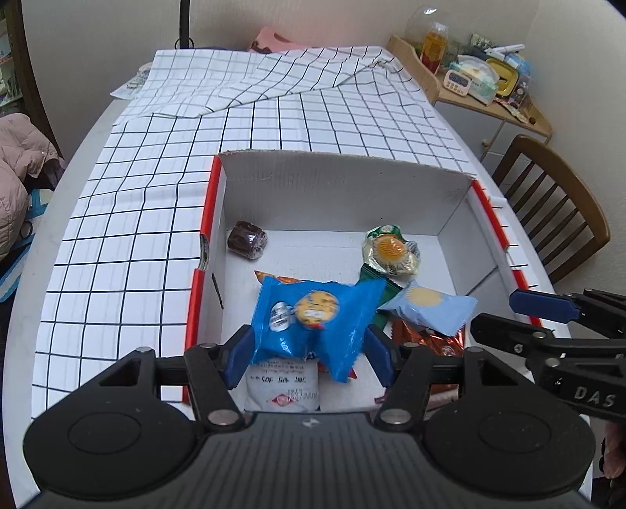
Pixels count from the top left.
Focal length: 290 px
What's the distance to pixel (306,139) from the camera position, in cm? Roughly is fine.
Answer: It's about 45 cm away.
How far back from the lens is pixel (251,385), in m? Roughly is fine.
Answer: Around 0.21 m.
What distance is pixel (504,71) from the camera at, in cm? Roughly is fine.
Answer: 69 cm or so.
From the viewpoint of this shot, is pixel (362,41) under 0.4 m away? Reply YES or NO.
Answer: NO.
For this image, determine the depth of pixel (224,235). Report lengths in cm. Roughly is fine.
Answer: About 29 cm.
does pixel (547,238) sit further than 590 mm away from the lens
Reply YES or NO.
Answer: YES.
